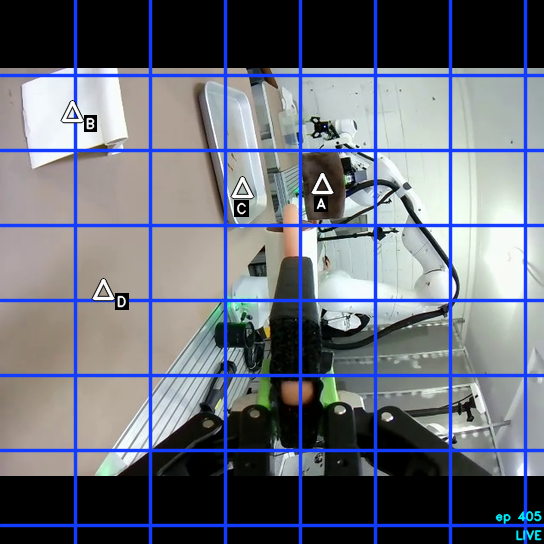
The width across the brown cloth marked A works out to 10.1cm.
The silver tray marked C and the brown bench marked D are 54.1cm apart.
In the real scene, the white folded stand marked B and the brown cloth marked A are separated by 58.0cm, point to point.
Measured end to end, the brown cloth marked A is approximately 16.3cm.
